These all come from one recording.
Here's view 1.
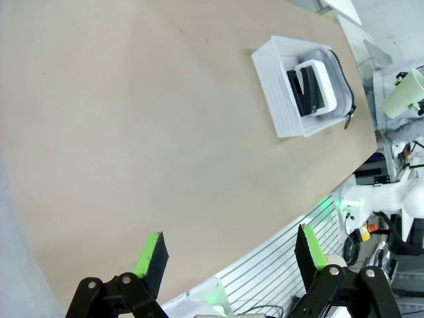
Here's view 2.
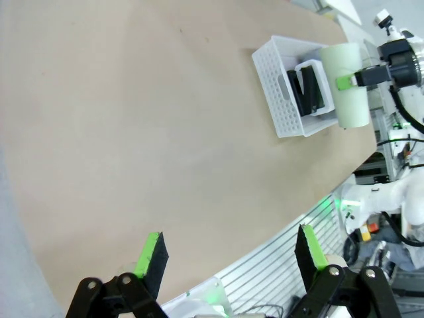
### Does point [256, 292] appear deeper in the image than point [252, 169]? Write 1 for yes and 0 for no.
1

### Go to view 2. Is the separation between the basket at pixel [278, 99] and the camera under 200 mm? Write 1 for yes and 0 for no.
0

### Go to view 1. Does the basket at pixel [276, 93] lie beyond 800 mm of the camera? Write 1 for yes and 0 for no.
0

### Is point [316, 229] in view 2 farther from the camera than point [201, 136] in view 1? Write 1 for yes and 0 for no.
1

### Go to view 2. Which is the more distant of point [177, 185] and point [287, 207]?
Point [287, 207].

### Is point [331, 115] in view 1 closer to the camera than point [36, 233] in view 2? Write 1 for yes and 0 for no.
0

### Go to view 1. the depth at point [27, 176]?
245 mm.

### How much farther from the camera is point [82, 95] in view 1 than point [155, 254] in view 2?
174 mm.

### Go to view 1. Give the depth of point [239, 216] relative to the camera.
425 mm.

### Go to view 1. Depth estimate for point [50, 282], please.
241 mm.

